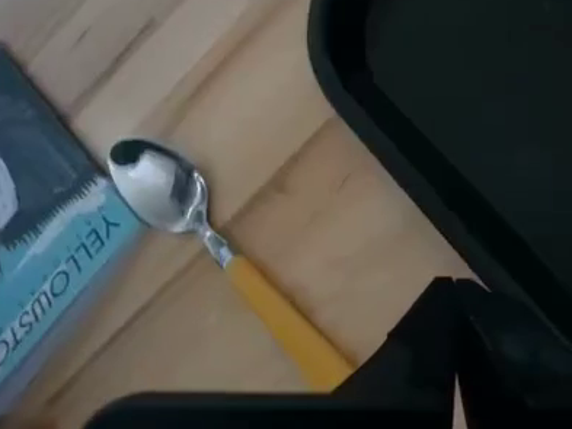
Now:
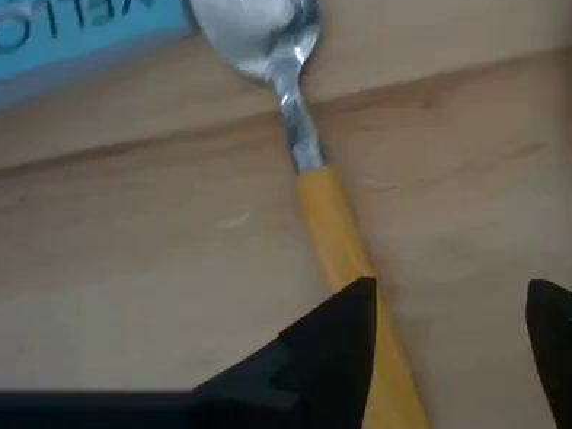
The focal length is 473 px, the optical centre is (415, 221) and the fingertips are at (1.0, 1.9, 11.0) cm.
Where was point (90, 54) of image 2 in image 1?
[101, 270]
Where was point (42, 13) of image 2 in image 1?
[71, 263]
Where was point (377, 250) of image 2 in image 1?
[291, 290]
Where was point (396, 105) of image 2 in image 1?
[264, 200]
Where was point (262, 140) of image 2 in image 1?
[204, 264]
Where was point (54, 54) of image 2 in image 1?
[84, 280]
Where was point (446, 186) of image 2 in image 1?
[310, 230]
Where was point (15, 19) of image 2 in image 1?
[60, 274]
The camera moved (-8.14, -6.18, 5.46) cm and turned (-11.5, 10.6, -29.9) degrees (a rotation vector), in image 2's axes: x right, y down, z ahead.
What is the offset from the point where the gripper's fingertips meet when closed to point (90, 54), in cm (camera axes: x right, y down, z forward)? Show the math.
In image 1: (101, 270)
Lens distortion: small
Without the rotation = (101, 270) rotated by (11.5, -10.6, 29.9) degrees = (-8, -43)
Parallax in x = -8 - 90 = -98 px
Pixels from centre = -8 - 415 = -423 px
Depth = (focal length * move right - pixels from centre * move ahead) / parallax = (473 * (-8.14) - (-423) * 5.46) / (-98) = (-3850.22 - (-2309.58)) / (-98) = -1540.64 / (-98) = 15.7 cm
Right of the camera = (x - centre x) * depth / focal length = (90 - 415) * 15.7 / 473 = -10.8 cm
Down from the camera = (y - centre y) * depth / focal length = (54 - 221) * 15.7 / 473 = -5.5 cm
Offset = (right, down, depth) - fingertips = (-10.8, -5.5, 15.7) - (1.0, 1.9, 11.0) = (-11.8, -7.4, 4.7) cm
If I closed now, would that point be between the fingertips? no
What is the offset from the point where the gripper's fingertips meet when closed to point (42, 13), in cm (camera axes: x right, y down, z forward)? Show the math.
In image 1: (71, 263)
Lens distortion: small
Without the rotation = (71, 263) rotated by (11.5, -10.6, 29.9) degrees = (-44, -73)
Parallax in x = -44 - 42 = -86 px
Pixels from centre = -44 - 415 = -459 px
Depth = (focal length * move right - pixels from centre * move ahead) / parallax = (473 * (-8.14) - (-459) * 5.46) / (-86) = (-3850.22 - (-2506.14)) / (-86) = -1344.08 / (-86) = 15.6 cm
Right of the camera ~ -12.5 cm
Down from the camera ~ -6.9 cm
Offset = (right, down, depth) - fingertips = (-12.5, -6.9, 15.6) - (1.0, 1.9, 11.0) = (-13.5, -8.8, 4.6) cm
If I closed now, would that point be between the fingertips? no
